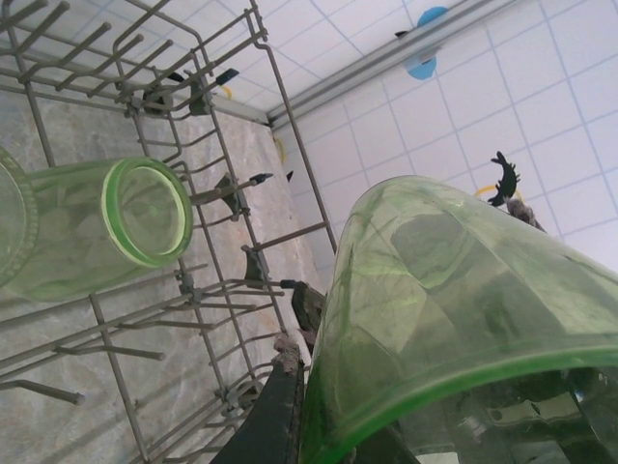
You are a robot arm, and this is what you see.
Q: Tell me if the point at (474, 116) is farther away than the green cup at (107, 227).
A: Yes
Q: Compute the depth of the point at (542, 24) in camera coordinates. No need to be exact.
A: Roughly 54 centimeters
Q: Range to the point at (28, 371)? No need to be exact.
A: Roughly 25 centimeters
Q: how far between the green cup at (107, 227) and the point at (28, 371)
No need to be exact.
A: Roughly 14 centimeters
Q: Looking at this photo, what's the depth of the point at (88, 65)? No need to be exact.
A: Roughly 34 centimeters
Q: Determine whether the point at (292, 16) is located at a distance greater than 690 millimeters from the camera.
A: No
